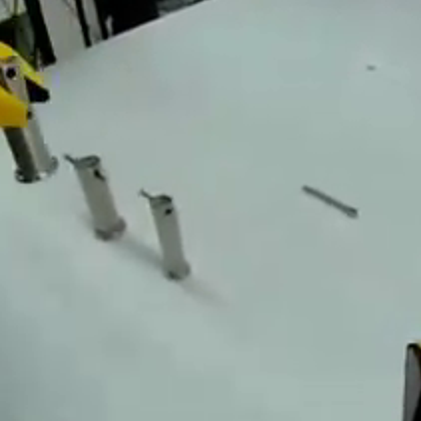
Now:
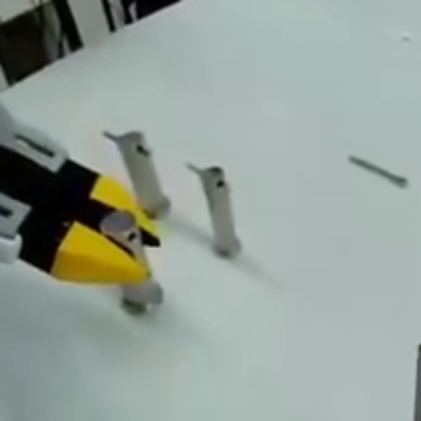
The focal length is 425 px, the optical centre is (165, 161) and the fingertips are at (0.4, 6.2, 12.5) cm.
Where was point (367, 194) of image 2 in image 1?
[318, 223]
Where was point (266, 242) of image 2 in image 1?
[216, 267]
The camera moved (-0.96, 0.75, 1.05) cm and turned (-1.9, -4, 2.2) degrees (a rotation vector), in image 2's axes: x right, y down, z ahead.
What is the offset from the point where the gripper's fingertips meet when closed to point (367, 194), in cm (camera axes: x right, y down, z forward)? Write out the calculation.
In image 1: (318, 223)
Lens distortion: too large to triangulate
Estimated depth ≈ 27.5 cm
Right of the camera ≈ 14.2 cm
Down from the camera ≈ 2.3 cm
Offset = (right, down, depth) - fingertips = (14.2, 2.3, 27.5) - (0.4, 6.2, 12.5) = (13.8, -3.9, 15.0) cm
Would closing now pinch that exact spot? no
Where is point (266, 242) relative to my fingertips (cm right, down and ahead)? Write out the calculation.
In image 1: (216, 267)
Lens distortion: too large to triangulate
Estimated depth ≈ 26.6 cm
Right of the camera ≈ 6.5 cm
Down from the camera ≈ 5.3 cm
Offset = (right, down, depth) - fingertips = (6.5, 5.3, 26.6) - (0.4, 6.2, 12.5) = (6.1, -0.9, 14.1) cm
Would closing now pinch that exact spot? no
